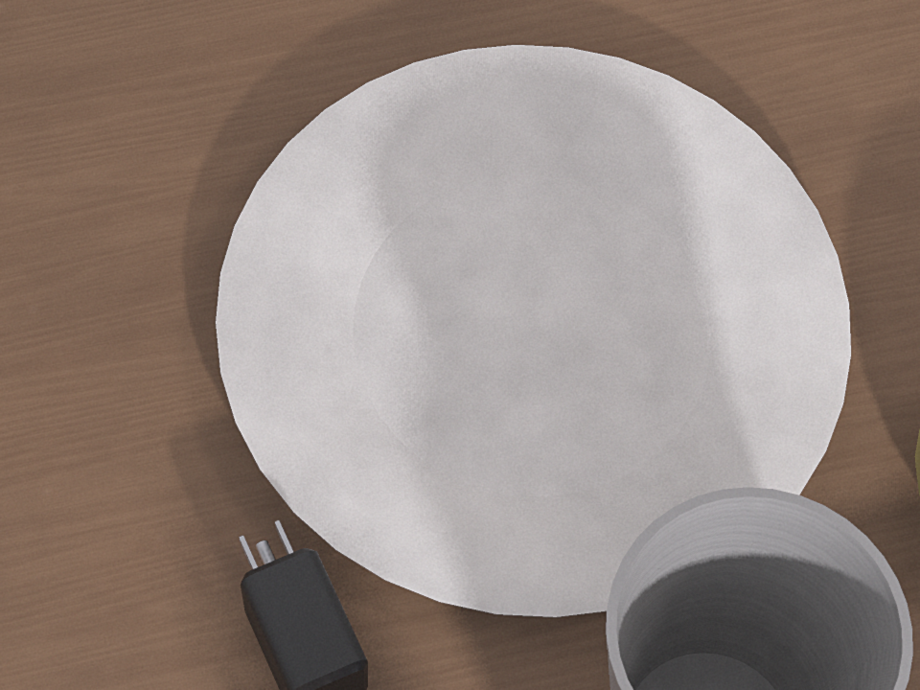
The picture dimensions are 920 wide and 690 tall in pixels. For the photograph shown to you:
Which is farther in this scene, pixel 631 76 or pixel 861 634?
pixel 631 76

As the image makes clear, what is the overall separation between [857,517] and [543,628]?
117mm

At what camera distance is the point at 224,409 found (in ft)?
2.543

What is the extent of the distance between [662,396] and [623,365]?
0.059ft

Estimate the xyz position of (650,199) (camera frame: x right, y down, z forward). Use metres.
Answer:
(0.070, -0.053, 0.810)

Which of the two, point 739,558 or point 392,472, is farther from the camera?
point 392,472

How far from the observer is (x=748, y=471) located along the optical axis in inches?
29.81

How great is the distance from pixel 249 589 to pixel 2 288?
161 millimetres

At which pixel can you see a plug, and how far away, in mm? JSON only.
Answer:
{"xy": [301, 621], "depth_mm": 704}

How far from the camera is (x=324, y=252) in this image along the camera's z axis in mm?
792

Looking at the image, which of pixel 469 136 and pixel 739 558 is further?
pixel 469 136

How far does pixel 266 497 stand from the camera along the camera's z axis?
761 mm

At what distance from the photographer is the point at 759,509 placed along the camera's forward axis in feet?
2.138

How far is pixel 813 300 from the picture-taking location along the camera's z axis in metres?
0.784

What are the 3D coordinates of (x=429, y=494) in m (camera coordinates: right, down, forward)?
(-0.010, 0.051, 0.756)

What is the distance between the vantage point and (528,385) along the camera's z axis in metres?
0.778

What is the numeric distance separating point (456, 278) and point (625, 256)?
0.062 metres

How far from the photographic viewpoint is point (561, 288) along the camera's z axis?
795 mm
